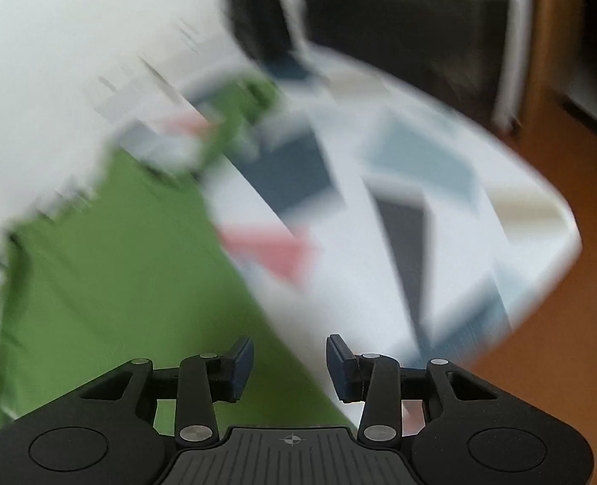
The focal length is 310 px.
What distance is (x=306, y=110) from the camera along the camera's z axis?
16.26 inches

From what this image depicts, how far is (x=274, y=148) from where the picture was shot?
37.6 cm

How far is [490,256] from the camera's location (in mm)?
236

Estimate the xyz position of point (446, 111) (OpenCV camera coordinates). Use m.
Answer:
(0.193, -0.174, 0.358)

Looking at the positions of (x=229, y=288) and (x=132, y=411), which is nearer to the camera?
(x=132, y=411)

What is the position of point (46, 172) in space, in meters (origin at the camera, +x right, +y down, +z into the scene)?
(-0.511, -0.157, 0.485)

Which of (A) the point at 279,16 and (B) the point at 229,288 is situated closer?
(B) the point at 229,288

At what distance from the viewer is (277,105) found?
43.7cm

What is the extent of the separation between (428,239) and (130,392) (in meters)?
0.252

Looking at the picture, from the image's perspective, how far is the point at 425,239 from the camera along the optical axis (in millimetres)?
259

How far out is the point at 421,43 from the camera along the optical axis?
370mm

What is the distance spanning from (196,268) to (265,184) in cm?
12.0

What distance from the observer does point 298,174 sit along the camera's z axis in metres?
0.340

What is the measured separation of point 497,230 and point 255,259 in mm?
225

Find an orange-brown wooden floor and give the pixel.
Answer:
(575, 352)

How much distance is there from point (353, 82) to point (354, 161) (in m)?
0.191

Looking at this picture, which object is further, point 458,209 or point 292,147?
point 292,147

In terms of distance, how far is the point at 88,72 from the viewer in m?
0.418
